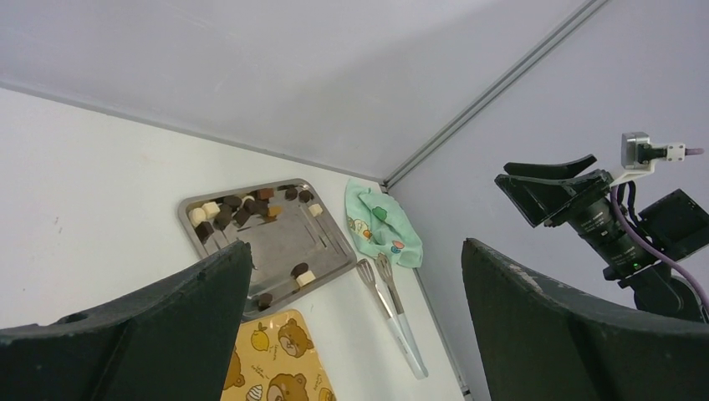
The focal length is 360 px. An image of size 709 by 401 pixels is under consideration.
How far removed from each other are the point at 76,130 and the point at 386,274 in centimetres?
68.6

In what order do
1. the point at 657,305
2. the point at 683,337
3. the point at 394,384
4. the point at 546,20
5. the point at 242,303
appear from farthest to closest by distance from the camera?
the point at 546,20 > the point at 394,384 > the point at 657,305 > the point at 242,303 > the point at 683,337

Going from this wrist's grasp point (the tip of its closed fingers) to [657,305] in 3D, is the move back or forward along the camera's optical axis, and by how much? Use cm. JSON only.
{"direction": "forward", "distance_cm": 26.2}

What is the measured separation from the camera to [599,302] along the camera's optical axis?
3.27 inches

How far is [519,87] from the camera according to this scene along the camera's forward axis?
946 millimetres

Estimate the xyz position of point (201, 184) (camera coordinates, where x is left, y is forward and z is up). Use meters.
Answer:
(0.314, 0.710, 0.035)

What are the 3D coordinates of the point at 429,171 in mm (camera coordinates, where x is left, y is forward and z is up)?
(-213, 1115, 93)

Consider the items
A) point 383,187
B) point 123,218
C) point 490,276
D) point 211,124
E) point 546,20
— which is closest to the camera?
point 490,276

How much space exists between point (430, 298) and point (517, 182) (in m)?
0.63

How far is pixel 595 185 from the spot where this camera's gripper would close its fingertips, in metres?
0.40

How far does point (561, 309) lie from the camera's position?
7.8 centimetres

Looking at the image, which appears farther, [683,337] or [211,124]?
[211,124]

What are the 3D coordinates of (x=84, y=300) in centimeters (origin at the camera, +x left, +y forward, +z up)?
(37.0, 48.0, -13.3)

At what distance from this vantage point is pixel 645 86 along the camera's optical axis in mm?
746

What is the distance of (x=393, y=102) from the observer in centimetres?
91.8

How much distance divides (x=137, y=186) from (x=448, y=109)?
0.78m

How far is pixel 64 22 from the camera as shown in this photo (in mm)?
546

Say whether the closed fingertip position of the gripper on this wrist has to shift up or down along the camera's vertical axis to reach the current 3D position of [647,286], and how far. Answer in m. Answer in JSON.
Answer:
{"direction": "down", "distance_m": 0.082}

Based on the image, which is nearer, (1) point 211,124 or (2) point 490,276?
(2) point 490,276

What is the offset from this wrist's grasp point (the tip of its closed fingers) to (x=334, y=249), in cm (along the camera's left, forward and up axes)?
(5.7, 69.6, -9.3)

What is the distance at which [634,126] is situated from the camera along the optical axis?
0.75 m

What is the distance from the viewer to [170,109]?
28.67 inches

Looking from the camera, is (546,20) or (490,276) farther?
(546,20)

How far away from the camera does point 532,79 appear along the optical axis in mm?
924

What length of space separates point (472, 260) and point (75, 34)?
712mm

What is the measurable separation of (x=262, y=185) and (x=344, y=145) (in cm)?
28.1

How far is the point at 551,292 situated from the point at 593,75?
3.067 ft
